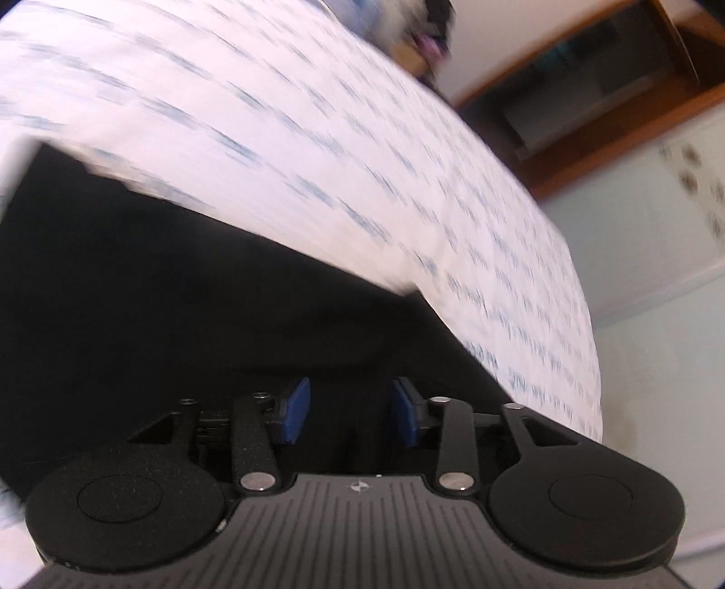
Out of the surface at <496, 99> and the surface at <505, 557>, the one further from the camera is the surface at <496, 99>.
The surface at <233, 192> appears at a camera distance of 21.7 cm.
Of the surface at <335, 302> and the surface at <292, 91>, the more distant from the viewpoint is the surface at <292, 91>.
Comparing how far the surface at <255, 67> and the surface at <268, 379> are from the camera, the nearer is the surface at <268, 379>.
